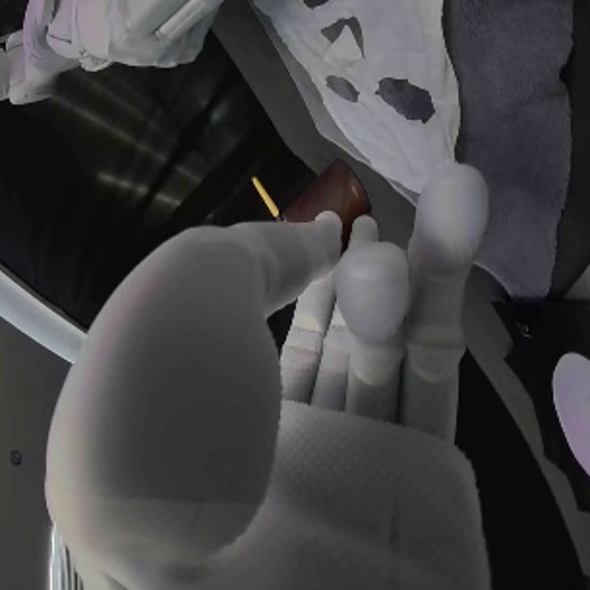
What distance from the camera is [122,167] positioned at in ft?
3.128

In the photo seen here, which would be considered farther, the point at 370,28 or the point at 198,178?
the point at 198,178

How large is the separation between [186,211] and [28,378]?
1.295 m

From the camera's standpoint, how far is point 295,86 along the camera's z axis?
0.333 metres

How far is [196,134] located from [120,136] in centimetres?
34.1

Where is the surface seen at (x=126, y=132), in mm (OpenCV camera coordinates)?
(-707, -565, 873)

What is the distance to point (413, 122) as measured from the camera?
0.485 ft

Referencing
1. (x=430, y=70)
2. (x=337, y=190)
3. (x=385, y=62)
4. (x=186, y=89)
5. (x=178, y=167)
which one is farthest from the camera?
(x=178, y=167)

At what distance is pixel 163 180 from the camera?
106.8 centimetres

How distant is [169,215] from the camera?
1.191 meters

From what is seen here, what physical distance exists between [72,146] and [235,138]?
2.472 ft

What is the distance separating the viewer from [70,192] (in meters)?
0.897

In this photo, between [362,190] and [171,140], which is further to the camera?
[171,140]

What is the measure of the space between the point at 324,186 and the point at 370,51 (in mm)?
227

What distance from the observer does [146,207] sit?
3.657 ft

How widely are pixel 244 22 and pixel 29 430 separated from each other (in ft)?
5.887

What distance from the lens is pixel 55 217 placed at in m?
0.922

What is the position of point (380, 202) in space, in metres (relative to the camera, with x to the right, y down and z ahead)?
(0.120, -0.101, 0.347)

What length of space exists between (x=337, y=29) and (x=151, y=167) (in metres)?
1.147

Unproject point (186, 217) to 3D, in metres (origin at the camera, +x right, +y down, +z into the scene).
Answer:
(-0.537, -0.311, 1.198)

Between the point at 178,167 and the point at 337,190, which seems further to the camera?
the point at 178,167

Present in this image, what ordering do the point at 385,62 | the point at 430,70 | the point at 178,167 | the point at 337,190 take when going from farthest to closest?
the point at 178,167 → the point at 337,190 → the point at 385,62 → the point at 430,70

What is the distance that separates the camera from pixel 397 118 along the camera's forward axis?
16.0cm
